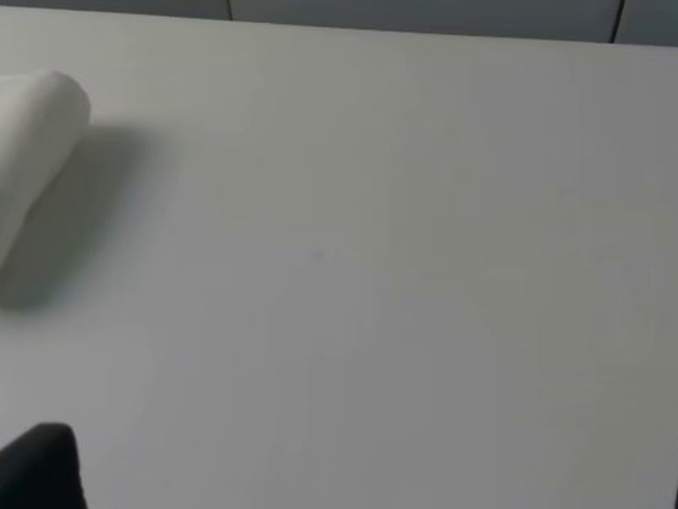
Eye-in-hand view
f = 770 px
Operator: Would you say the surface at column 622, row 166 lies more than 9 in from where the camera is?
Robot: yep
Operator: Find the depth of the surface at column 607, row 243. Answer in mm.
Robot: 492 mm
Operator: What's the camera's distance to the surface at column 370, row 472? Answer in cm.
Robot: 39.5 cm
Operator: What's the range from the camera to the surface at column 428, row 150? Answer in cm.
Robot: 55.3 cm
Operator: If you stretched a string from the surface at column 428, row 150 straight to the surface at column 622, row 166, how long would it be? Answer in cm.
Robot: 13.5 cm
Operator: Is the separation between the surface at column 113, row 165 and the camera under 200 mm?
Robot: nope
